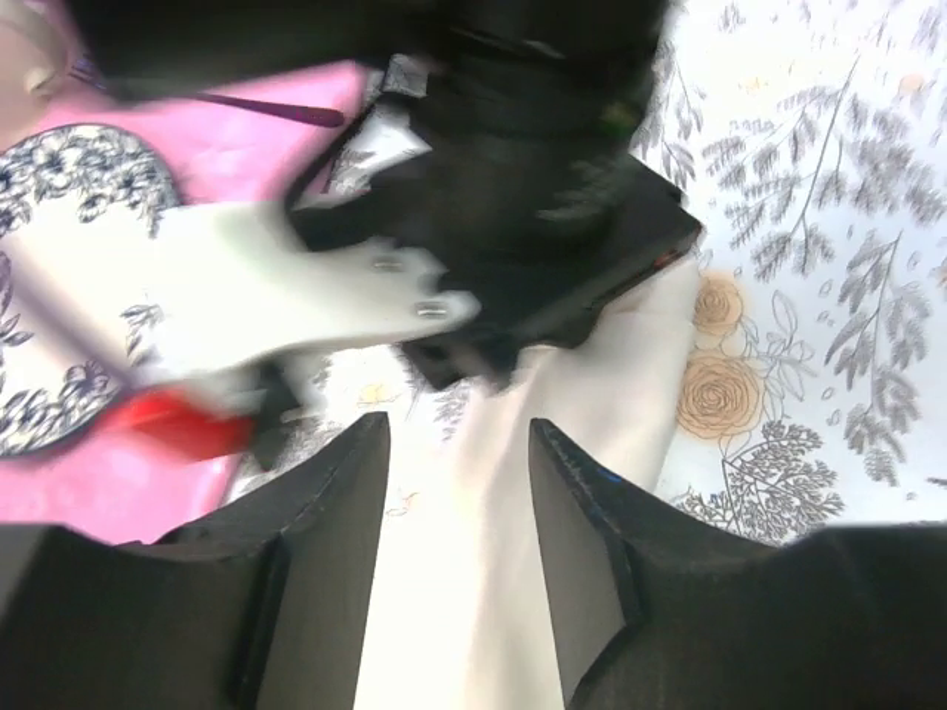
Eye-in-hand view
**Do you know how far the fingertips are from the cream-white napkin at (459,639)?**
0.153 meters

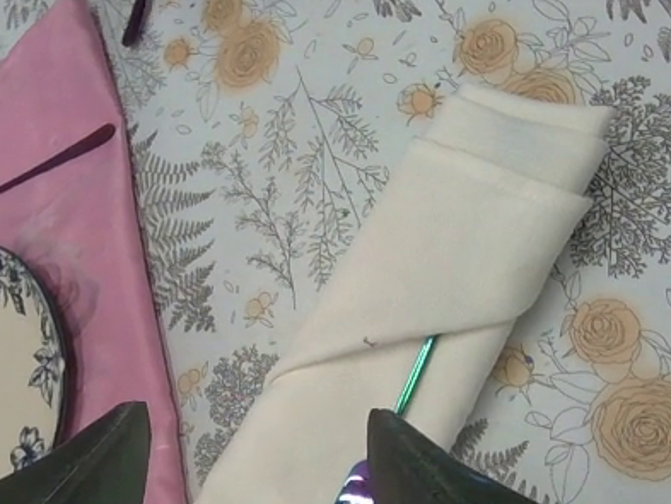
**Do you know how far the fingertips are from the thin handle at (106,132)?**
0.345 meters

